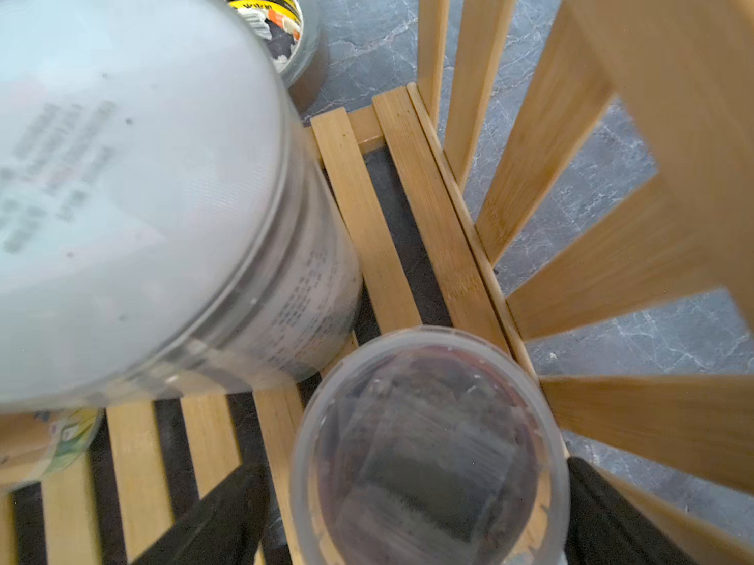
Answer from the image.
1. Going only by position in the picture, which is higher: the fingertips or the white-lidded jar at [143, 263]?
The white-lidded jar at [143, 263]
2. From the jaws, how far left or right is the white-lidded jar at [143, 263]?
Left by 5.1 centimeters
